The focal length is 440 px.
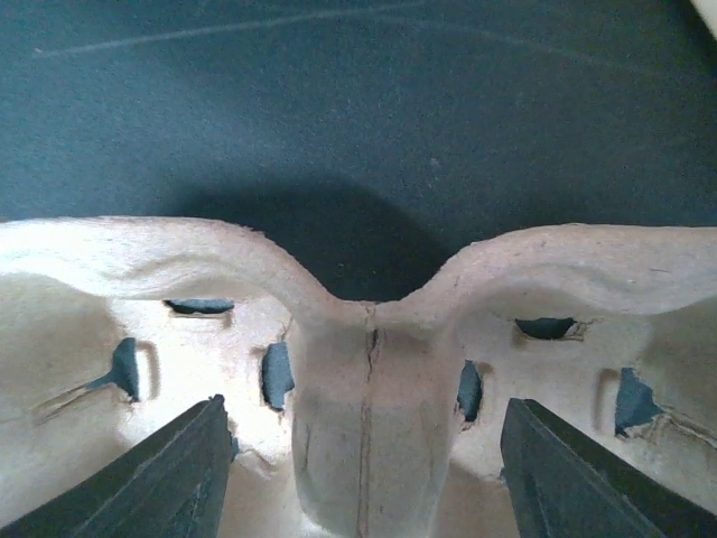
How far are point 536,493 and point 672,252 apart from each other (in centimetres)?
5.2

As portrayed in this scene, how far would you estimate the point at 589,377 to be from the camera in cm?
13.3

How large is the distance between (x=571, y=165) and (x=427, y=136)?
4.2cm

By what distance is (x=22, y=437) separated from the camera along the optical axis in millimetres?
111

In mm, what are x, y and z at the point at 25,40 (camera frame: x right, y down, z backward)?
(-98, -69, -130)

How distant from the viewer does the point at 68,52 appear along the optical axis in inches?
5.09

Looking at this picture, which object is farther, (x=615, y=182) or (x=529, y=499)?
(x=615, y=182)

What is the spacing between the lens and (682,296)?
8.6 centimetres

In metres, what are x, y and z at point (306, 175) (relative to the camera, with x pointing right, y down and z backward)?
(-0.014, -0.028, -0.130)

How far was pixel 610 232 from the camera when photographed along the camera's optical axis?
0.085m

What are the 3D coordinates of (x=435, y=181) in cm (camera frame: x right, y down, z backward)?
(2.4, -2.6, -12.7)

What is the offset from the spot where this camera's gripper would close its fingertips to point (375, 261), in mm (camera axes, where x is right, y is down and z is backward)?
(4, -36, -37)

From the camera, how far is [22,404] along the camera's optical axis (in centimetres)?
11.0

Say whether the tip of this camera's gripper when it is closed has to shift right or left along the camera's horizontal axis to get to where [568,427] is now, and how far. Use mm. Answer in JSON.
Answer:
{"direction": "right", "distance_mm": 36}

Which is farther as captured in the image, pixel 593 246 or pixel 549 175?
pixel 549 175

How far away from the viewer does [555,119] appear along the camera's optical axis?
0.122 meters

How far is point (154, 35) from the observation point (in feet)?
0.416

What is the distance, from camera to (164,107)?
130 millimetres

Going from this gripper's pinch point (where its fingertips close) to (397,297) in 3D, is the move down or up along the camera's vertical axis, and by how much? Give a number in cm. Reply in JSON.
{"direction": "up", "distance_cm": 2.5}

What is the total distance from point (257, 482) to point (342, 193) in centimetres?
9.4

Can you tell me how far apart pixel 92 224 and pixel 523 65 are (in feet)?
0.380

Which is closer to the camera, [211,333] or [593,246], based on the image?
[593,246]

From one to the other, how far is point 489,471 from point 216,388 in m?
0.089

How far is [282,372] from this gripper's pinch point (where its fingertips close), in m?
0.051

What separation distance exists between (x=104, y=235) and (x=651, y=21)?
0.147 meters
